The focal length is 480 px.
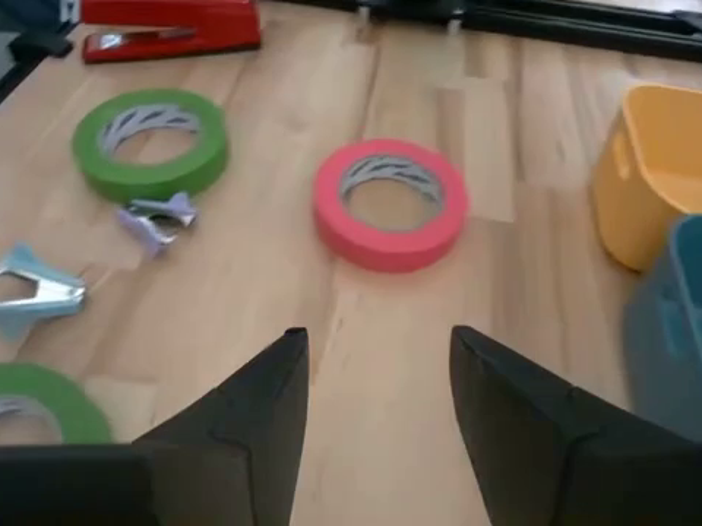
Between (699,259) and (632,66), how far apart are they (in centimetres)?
33.6

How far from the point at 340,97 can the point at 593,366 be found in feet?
1.074

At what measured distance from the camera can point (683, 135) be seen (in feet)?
1.341

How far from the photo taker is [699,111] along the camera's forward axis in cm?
39.2

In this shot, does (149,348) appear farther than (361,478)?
Yes

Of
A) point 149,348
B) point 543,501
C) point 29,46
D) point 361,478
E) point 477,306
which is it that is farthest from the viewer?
point 29,46

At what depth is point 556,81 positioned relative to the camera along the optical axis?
1.706 feet

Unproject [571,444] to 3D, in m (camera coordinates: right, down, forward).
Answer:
(0.028, 0.024, 0.062)

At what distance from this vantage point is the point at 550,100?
1.634ft

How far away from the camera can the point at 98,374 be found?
0.284 m

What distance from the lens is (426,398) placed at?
11.61 inches

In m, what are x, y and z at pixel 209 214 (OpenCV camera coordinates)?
(-0.110, -0.038, 0.368)

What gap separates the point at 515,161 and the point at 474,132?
0.162ft

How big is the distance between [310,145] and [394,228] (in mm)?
116

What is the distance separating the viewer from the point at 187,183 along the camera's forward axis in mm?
364

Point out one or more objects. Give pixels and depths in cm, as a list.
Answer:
- pinkish-red tape roll [389,202]: 39.1 cm

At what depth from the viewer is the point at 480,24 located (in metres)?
0.569

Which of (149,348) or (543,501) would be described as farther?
(149,348)
